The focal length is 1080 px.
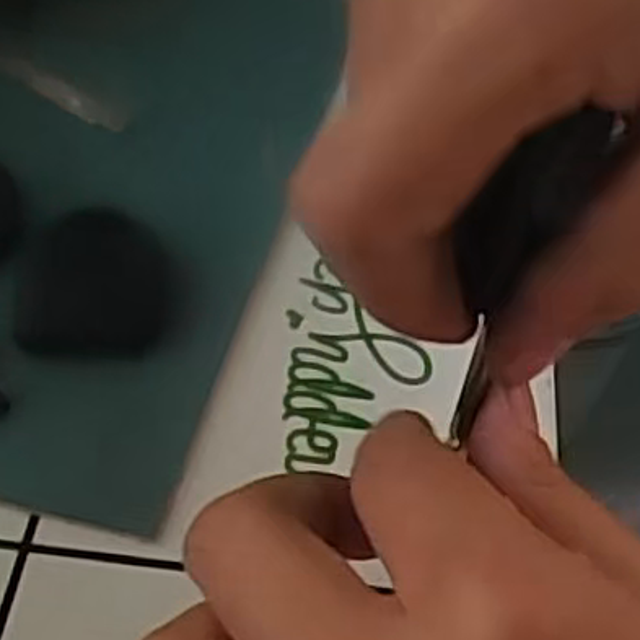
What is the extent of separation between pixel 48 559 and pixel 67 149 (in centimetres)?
11.2

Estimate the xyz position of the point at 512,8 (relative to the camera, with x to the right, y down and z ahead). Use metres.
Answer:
(0.023, -0.037, 0.129)

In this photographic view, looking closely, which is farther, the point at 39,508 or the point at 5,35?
the point at 5,35

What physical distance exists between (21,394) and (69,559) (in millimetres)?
39

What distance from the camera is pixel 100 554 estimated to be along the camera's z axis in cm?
20.9

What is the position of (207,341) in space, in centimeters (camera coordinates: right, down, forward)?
(-2.5, 0.5, 23.7)

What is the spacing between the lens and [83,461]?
8.62 inches

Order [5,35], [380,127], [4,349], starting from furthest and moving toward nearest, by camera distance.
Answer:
[5,35] → [4,349] → [380,127]

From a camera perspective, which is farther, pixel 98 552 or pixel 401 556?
pixel 98 552

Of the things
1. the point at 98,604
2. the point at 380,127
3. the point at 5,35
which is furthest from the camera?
the point at 5,35

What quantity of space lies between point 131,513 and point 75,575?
0.62 inches

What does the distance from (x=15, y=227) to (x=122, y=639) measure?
10.3cm

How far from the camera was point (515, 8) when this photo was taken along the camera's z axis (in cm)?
12.9

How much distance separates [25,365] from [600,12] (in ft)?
0.490

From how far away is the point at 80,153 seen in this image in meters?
0.274

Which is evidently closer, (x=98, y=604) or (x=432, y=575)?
(x=432, y=575)

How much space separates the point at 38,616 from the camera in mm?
200

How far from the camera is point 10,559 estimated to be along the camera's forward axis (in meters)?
0.207

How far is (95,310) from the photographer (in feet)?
0.788

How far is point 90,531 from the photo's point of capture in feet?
0.693

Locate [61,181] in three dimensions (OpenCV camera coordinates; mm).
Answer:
(-63, -34, 264)

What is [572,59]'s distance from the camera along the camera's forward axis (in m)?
0.132

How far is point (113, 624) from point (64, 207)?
10.3 cm
